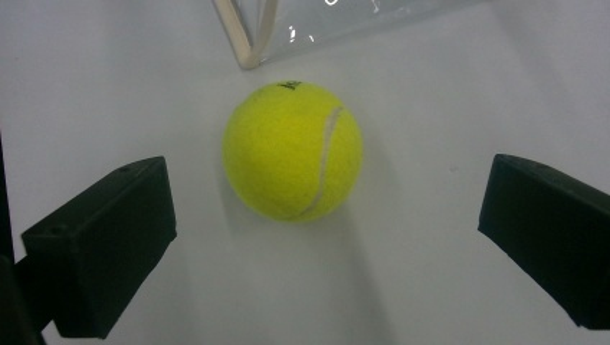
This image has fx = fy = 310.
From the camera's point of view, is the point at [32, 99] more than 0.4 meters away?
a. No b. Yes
a

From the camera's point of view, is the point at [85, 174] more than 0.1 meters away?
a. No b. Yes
b

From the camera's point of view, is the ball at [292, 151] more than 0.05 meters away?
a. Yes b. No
a

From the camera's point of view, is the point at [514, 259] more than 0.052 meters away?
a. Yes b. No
a

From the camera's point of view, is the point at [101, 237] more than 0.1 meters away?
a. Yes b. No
b

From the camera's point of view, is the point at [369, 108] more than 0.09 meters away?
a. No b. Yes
b

